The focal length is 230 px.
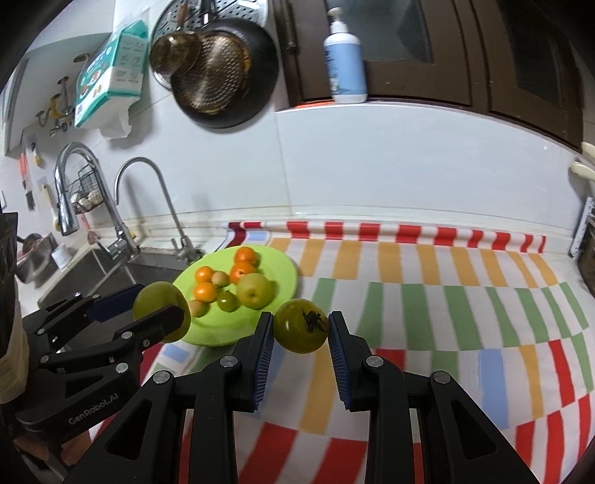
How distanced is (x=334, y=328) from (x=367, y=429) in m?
0.153

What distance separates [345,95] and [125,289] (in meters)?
0.397

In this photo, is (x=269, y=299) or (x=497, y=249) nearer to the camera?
(x=269, y=299)

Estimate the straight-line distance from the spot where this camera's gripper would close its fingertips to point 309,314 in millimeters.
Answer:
18

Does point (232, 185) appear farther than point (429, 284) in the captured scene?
Yes

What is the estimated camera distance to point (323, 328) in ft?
0.369

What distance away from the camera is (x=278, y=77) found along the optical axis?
12.82 inches

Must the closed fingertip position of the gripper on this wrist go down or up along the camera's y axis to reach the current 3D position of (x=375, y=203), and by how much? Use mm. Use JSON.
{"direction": "up", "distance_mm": 134}

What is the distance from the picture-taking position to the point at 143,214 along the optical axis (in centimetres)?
58.8

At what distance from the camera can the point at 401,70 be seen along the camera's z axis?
28.8 centimetres

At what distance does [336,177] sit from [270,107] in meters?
0.173

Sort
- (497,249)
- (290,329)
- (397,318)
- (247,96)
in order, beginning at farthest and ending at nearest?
(497,249), (247,96), (397,318), (290,329)

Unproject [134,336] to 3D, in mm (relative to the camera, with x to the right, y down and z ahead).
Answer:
(-94, 46, 99)

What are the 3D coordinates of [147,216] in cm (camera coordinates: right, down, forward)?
(-47.3, -12.1, 58.7)

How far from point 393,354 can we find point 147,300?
0.251m

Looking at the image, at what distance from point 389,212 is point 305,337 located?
35.3cm

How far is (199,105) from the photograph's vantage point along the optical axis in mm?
317

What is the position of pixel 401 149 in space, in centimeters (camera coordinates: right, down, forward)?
(16.8, -17.8, 32.7)

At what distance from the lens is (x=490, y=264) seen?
0.313 metres

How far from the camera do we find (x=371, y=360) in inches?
3.01

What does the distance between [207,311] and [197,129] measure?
0.361 metres

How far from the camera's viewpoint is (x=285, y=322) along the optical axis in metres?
0.113

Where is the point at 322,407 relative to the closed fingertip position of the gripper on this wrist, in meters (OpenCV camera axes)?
(0.021, 0.116, 0.066)

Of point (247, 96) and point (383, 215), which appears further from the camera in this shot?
point (383, 215)

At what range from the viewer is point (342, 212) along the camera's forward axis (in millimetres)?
426

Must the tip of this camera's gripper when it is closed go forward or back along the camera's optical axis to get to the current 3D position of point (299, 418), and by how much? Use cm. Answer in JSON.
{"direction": "forward", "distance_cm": 5.9}

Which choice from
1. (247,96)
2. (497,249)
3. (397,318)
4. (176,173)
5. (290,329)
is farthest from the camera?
(176,173)
